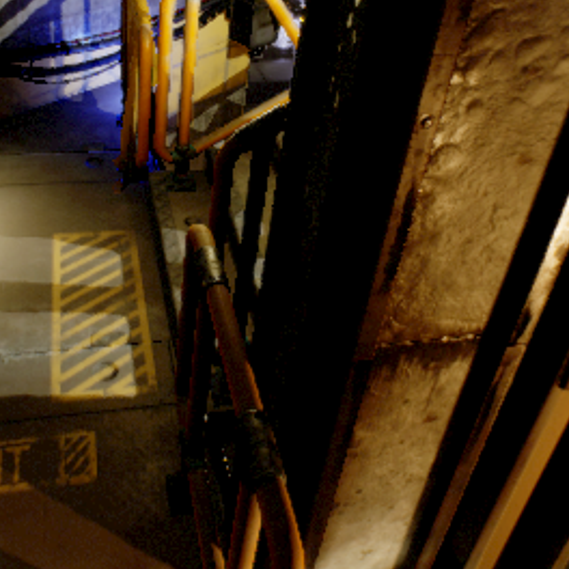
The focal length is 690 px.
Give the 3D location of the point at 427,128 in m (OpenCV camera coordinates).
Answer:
(0.32, -0.36, 1.55)

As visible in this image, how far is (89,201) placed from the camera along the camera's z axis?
15.7 ft

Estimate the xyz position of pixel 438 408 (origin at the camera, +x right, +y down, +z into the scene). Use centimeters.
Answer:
(48, 36, 243)

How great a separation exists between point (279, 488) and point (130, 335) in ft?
7.37

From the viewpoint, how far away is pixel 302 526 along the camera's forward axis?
2592 millimetres

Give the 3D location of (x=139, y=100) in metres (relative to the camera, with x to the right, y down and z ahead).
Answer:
(-0.95, -1.20, 4.27)

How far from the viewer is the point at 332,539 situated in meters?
2.82

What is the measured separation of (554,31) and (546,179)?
0.43 metres

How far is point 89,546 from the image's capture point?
3.15m

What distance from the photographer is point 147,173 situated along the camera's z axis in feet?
15.6

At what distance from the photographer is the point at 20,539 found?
10.2 ft

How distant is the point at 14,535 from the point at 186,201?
2198 mm

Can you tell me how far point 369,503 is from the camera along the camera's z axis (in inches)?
107

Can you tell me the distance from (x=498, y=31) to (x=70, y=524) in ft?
8.85

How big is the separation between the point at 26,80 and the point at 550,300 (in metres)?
4.56

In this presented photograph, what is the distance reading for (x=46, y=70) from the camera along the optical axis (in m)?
5.42

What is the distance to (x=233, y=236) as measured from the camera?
4.12 metres

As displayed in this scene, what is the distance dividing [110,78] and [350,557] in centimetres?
473
